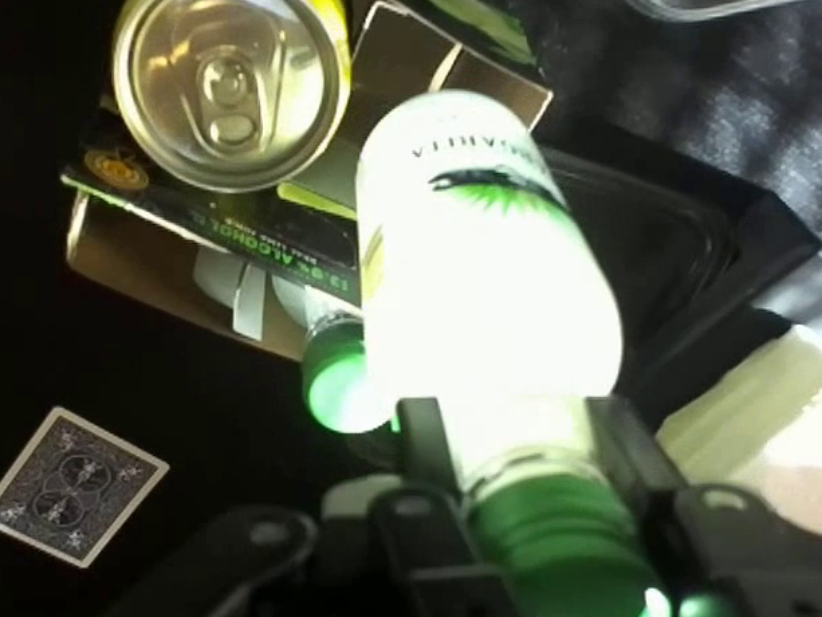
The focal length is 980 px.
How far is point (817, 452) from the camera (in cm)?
38.9
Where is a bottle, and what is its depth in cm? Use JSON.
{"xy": [487, 298], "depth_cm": 17.1}
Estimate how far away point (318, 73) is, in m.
0.231
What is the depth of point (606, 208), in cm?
41.4
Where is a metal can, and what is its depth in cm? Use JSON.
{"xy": [231, 70], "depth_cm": 22.7}
